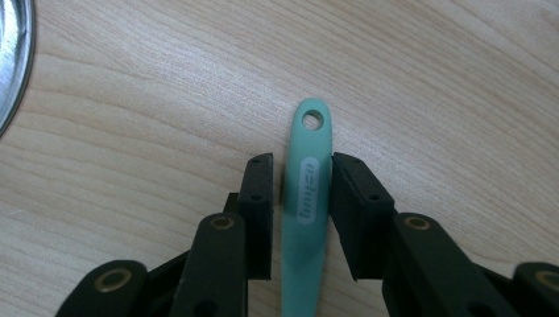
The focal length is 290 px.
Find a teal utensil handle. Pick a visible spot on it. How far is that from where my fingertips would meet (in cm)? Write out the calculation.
Where the fingertips would meet: at (301, 175), depth ≈ 11.2 cm
Teal utensil handle: at (310, 198), depth ≈ 9.0 cm
Forward = object depth - fingertip depth = 9.0 - 11.2 = -2.2 cm
Right of the fingertips ≈ 0.1 cm
Down from the fingertips ≈ 0.6 cm
Distance = sqrt(forward^2 + right^2 + down^2) = sqrt((-2.2)^2 + 0.1^2 + 0.6^2) = 2.3 cm
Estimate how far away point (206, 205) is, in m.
0.11
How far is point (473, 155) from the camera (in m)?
0.12
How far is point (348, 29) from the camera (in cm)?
11.5
